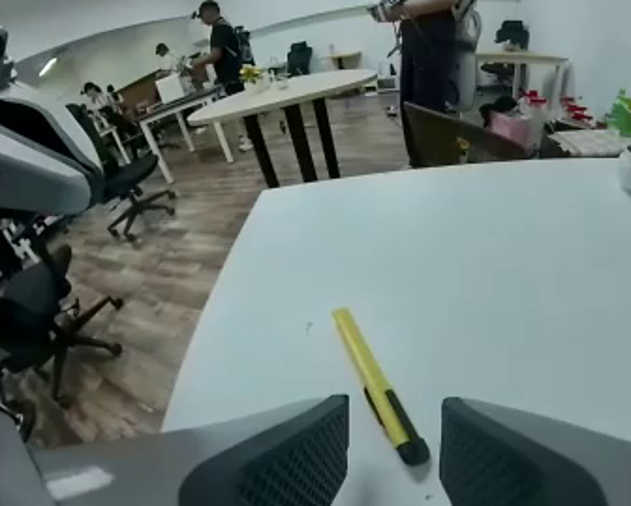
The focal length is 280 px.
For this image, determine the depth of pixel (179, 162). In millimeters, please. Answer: 3722 mm.
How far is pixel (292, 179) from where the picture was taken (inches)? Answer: 93.1 in.
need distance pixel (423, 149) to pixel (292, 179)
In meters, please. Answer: 1.478 m.
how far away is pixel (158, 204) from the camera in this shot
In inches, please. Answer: 106.8 in.
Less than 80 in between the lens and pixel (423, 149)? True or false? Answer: True.
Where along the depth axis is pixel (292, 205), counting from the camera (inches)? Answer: 12.3 in.
